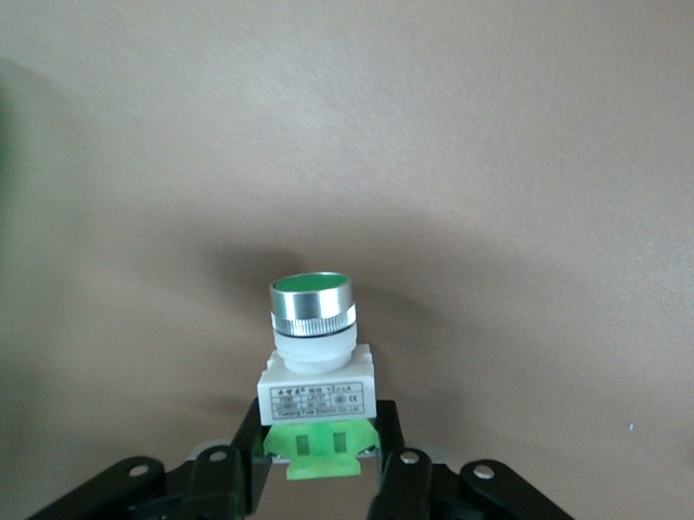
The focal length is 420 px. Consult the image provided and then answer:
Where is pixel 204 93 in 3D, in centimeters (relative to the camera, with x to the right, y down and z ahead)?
(-5.3, -6.2, 15.1)

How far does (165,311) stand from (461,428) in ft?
0.434

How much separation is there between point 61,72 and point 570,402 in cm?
23.6

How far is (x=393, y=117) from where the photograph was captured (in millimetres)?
153

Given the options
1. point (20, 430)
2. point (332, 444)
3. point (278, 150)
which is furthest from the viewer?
point (20, 430)

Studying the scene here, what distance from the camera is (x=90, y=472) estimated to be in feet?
0.598

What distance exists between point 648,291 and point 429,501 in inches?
5.17

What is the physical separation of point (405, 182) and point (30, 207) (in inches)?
5.60

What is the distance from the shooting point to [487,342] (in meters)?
0.171

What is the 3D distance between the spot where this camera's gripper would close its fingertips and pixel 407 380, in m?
0.038

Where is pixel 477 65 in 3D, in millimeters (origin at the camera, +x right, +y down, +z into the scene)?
(45, -71, 149)

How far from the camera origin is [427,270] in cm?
16.5

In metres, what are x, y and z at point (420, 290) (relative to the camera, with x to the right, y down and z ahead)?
(0.028, 0.010, 0.166)

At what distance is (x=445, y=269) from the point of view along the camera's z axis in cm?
16.5

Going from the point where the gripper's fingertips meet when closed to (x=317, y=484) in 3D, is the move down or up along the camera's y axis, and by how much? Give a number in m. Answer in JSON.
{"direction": "down", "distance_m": 0.035}

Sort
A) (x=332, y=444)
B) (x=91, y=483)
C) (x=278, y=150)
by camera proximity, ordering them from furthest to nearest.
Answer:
(x=278, y=150), (x=332, y=444), (x=91, y=483)

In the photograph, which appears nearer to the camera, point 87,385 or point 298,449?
point 298,449

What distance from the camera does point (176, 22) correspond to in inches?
5.71

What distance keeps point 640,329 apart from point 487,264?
0.231 ft

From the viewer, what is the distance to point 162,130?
0.153 m

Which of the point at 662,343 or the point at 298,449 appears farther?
the point at 662,343

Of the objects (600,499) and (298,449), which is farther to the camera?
(600,499)

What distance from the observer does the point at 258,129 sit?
0.503 ft

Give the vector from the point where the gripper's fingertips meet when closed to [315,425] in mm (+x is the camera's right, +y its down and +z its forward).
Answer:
(-1, -12, -33)

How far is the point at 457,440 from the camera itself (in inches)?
7.08

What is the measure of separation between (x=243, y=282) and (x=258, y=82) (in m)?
0.074

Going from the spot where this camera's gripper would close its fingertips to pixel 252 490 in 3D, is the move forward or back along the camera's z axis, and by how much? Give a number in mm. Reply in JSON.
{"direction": "back", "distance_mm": 39}
